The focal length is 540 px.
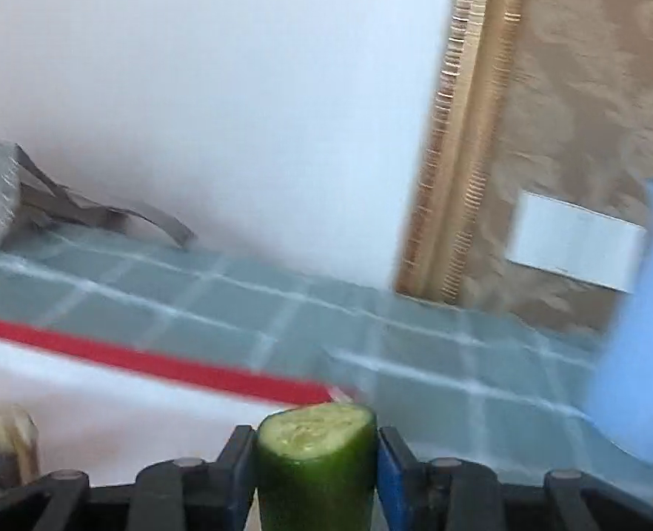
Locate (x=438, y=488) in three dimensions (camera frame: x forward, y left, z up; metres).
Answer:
(0.094, -0.021, -0.040)

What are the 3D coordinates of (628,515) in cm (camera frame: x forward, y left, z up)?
(7.1, -4.8, -3.8)

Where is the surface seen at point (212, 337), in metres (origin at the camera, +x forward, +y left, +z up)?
(0.456, 0.096, -0.060)

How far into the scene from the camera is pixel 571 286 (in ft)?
2.207

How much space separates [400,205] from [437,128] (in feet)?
0.511

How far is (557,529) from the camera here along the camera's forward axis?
73 millimetres

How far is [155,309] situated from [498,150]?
436 mm

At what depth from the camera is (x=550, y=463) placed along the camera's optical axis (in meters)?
0.365

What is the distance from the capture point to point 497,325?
0.604 metres

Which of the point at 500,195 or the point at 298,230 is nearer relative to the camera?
the point at 500,195

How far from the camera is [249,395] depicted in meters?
0.342

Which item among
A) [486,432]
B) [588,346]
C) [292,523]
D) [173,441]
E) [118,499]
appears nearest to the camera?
[118,499]

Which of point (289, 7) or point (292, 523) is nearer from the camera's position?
point (292, 523)

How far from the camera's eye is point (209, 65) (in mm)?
750

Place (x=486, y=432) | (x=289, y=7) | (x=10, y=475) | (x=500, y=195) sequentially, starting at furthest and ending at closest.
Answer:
1. (x=289, y=7)
2. (x=500, y=195)
3. (x=486, y=432)
4. (x=10, y=475)

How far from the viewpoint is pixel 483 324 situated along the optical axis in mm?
599

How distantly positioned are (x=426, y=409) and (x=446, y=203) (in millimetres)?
319

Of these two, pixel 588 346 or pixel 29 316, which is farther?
pixel 588 346

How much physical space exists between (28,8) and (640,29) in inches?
36.18

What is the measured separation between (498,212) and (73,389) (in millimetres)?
525

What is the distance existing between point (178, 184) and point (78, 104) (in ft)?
0.722

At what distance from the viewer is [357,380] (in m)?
0.433

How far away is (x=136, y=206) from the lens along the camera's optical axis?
664 millimetres
